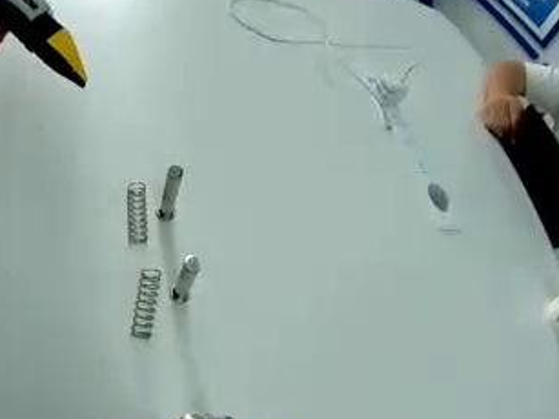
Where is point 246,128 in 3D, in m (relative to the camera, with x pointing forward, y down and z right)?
(0.407, -0.088, -0.033)

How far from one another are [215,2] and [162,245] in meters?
0.445

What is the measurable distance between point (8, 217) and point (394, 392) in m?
0.369

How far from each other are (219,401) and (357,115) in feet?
1.290

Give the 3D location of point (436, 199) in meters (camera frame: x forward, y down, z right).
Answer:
(0.472, -0.017, 0.205)

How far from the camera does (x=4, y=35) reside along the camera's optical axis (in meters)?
0.239

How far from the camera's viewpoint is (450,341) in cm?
36.2

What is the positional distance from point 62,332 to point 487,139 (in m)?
0.725

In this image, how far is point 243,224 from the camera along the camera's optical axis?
1.110 ft

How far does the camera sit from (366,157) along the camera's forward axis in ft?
1.501

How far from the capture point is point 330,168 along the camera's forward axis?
1.382 ft

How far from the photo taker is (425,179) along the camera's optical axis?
485mm

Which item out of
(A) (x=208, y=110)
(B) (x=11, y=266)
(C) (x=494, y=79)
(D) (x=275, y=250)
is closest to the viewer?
(B) (x=11, y=266)

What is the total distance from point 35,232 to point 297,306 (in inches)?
8.93

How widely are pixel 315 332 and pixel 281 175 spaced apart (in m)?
0.159

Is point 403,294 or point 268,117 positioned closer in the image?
point 403,294

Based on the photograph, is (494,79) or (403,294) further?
(494,79)

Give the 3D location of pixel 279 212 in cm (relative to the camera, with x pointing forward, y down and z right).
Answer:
(36.2, 0.3, 0.0)

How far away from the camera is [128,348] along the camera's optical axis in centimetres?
24.5

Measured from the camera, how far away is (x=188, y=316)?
10.86 inches

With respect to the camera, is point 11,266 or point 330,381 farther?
point 330,381

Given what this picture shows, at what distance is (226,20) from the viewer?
52.7 centimetres

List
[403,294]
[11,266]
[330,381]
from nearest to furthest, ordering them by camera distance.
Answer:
1. [11,266]
2. [330,381]
3. [403,294]
